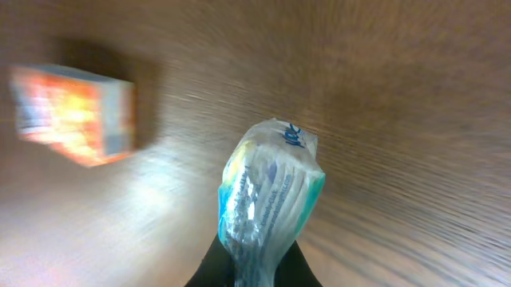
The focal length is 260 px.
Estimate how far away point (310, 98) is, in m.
0.128
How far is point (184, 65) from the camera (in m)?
0.154
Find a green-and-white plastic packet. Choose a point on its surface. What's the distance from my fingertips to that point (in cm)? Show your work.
Where the fingertips would meet: pixel (252, 237), depth: about 9.5 cm
Green-and-white plastic packet: pixel (270, 187), depth: about 7.1 cm
Forward = object depth - fingertip depth = 7.1 - 9.5 = -2.4 cm
Right of the fingertips: about 0.5 cm
Down from the fingertips: about -2.2 cm
Distance = sqrt(forward^2 + right^2 + down^2) = sqrt((-2.4)^2 + 0.5^2 + (-2.2)^2) = 3.3 cm
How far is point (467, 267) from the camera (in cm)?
11.5
